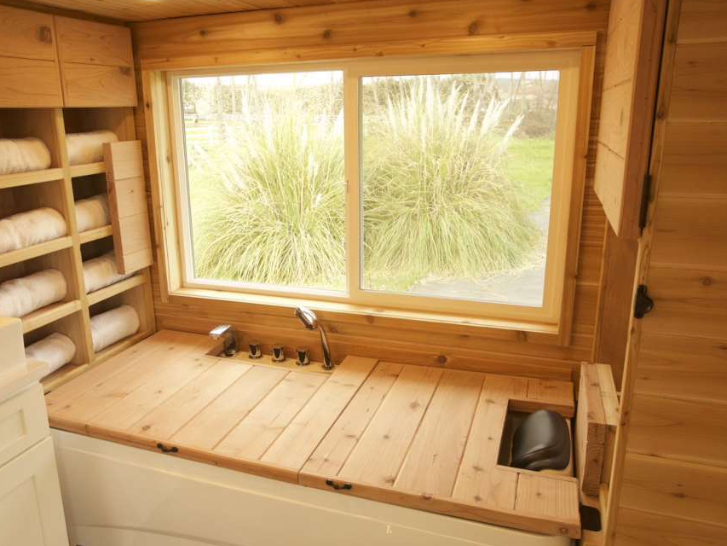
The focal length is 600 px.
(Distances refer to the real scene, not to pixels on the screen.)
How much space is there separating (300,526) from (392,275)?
3.61 feet

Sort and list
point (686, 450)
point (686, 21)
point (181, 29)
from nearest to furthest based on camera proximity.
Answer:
1. point (686, 21)
2. point (686, 450)
3. point (181, 29)

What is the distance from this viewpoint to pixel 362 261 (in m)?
2.55

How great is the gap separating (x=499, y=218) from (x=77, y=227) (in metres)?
1.66

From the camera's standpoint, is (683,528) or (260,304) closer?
(683,528)

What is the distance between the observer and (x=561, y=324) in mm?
2218

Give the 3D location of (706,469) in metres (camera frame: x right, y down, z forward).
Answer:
(0.78, 0.45, 1.41)

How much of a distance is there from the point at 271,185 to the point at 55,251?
0.93m

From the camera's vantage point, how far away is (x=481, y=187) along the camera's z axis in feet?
7.63

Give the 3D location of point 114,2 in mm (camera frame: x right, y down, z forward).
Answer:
(-888, -961, 2083)

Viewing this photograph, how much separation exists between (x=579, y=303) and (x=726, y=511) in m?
0.90

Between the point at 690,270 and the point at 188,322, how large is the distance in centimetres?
214

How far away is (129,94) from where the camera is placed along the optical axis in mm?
2517

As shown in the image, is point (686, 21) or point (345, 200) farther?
point (345, 200)

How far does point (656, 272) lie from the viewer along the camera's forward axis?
1.33 metres

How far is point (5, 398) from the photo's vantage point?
174cm

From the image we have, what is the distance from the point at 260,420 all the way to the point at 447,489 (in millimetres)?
697

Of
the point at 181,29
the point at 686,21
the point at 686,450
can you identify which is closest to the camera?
the point at 686,21

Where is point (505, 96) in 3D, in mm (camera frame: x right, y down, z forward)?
(513, -639, 2217)

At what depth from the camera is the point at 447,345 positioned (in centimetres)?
240

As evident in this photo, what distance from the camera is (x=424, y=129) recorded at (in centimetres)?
234

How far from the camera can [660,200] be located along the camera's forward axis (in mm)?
1290

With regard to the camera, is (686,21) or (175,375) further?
(175,375)
